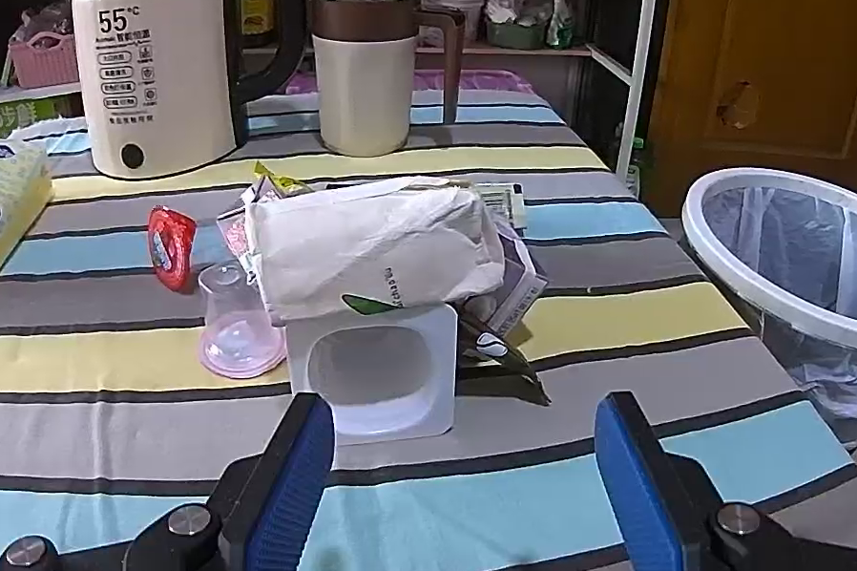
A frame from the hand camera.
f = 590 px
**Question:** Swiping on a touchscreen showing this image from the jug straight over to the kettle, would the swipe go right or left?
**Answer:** left

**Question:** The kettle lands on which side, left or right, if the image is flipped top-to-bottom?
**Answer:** left

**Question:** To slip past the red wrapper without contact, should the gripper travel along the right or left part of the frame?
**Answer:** right

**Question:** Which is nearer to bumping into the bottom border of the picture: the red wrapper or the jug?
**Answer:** the red wrapper

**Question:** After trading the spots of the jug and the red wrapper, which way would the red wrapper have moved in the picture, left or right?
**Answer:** right

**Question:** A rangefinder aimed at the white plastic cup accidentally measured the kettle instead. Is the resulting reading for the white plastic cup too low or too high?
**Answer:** too high

